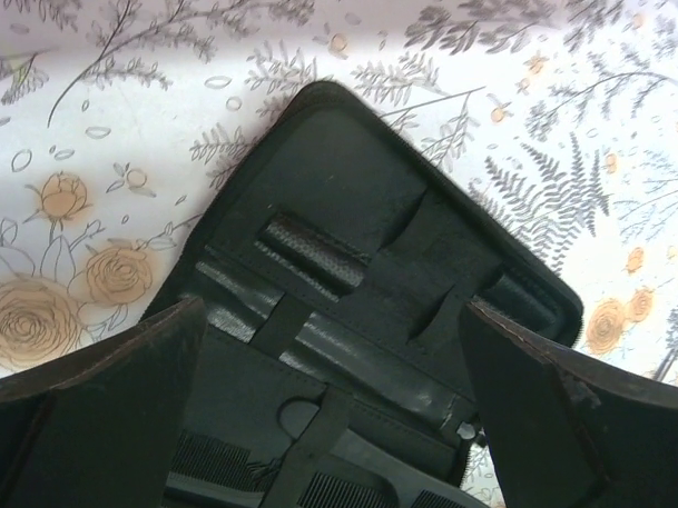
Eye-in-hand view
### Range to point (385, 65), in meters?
0.229 m

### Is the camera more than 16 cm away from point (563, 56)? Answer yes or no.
Yes

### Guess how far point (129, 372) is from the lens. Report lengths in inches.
3.8 in

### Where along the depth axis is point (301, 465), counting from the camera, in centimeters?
23.1 cm

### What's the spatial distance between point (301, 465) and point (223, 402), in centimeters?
5.8 cm

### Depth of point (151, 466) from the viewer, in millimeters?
108 mm

